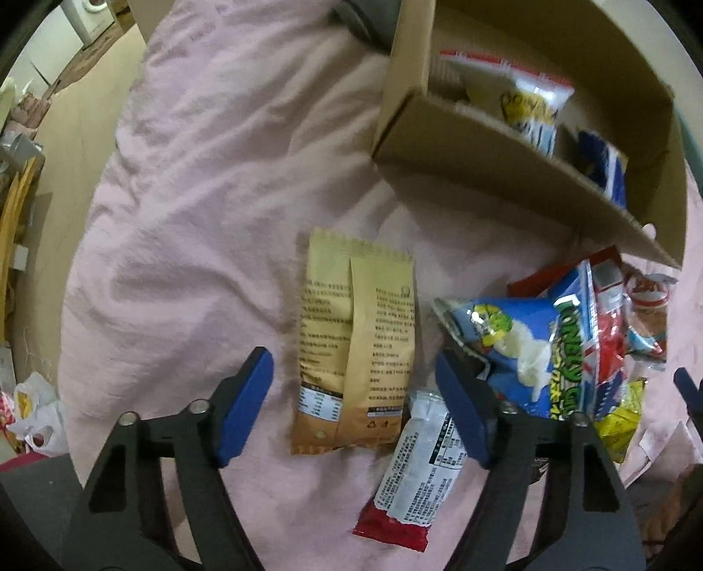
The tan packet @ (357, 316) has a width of 2.1 inches.
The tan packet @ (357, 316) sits 4.5 inches from the camera.
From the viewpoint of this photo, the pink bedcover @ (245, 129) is 5.4 inches away.
